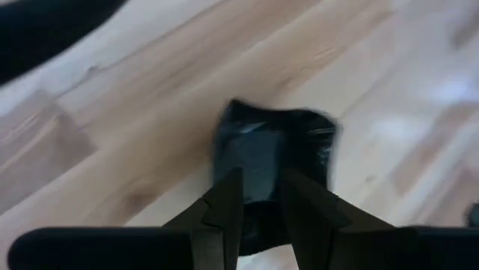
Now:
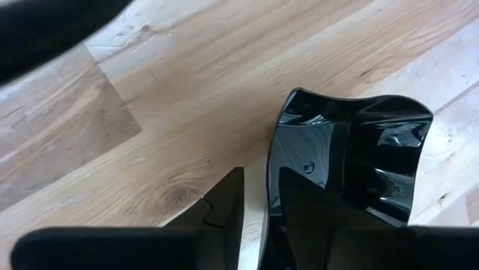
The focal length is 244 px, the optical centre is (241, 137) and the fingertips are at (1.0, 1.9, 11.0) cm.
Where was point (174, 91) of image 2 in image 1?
[125, 112]
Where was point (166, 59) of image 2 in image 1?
[113, 90]
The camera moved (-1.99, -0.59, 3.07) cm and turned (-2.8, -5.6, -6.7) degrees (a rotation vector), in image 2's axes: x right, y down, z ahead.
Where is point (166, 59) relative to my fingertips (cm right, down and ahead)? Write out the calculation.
In image 1: (113, 90)
Lens distortion: small
Without the rotation = (113, 90) rotated by (2.8, 5.6, 6.7) degrees = (147, 67)
Shift in x = 147 - 166 = -19 px
Pixels from centre = 147 - 241 = -94 px
Depth = (focal length * move right - pixels from centre * move ahead) / shift = (244 * (-1.99) - (-94) * 3.07) / (-19) = (-485.56 - (-288.58)) / (-19) = -196.98 / (-19) = 10.4 cm
Right of the camera = (x - centre x) * depth / focal length = (166 - 241) * 10.4 / 244 = -3.2 cm
Down from the camera = (y - centre y) * depth / focal length = (59 - 137) * 10.4 / 244 = -3.3 cm
Offset = (right, down, depth) - fingertips = (-3.2, -3.3, 10.4) - (1.0, 1.9, 11.0) = (-4.2, -5.2, -0.6) cm
Between the fingers? no
